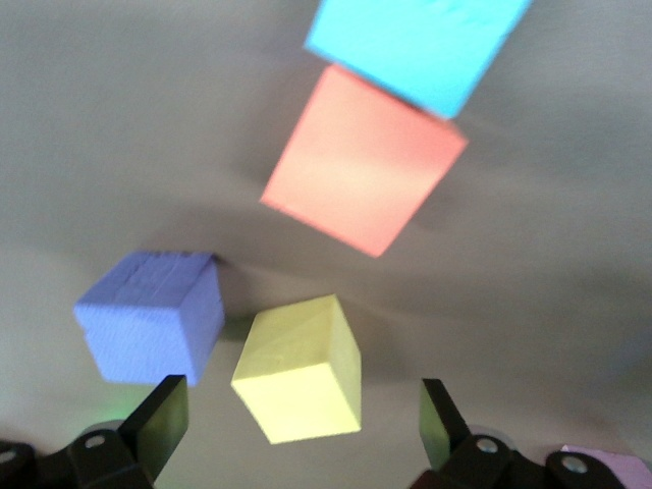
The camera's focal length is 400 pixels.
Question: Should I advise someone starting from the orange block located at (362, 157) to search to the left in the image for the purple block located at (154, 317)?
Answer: yes

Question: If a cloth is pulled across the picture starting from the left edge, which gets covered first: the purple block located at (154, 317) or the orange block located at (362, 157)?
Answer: the purple block

